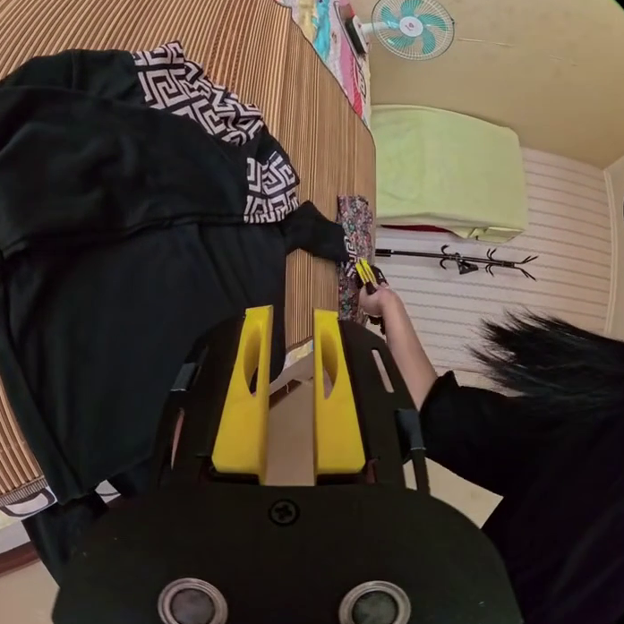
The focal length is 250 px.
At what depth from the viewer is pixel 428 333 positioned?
2.251m

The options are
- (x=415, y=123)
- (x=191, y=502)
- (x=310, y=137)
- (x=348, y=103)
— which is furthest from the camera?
(x=415, y=123)

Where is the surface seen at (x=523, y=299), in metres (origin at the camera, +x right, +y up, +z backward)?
(1.956, 0.118, -1.856)

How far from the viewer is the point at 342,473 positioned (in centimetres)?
6.1

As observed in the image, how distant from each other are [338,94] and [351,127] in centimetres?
13.2

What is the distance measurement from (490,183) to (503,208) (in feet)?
0.730

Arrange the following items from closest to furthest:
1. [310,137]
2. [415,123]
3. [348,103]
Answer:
[310,137], [348,103], [415,123]

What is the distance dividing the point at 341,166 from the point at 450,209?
1.465m

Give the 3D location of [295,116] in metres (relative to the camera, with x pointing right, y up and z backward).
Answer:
(-0.028, 0.402, -0.427)

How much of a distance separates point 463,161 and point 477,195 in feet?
0.964

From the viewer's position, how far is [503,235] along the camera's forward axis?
5.730ft

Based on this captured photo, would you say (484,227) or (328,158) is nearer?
(328,158)

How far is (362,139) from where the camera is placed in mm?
845

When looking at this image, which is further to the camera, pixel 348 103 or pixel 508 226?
pixel 508 226

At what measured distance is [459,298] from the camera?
2077 mm

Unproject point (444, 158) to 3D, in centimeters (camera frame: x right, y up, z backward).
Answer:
(105.5, 120.1, -161.1)

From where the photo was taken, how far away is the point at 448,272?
2.063 meters

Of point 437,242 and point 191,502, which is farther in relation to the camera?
point 437,242

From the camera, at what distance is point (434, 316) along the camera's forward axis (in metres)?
2.198

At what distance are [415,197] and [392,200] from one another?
0.608 feet

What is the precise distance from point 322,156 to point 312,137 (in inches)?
2.64

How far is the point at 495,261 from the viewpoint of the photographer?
6.030 ft

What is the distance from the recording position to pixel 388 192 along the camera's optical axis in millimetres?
1764
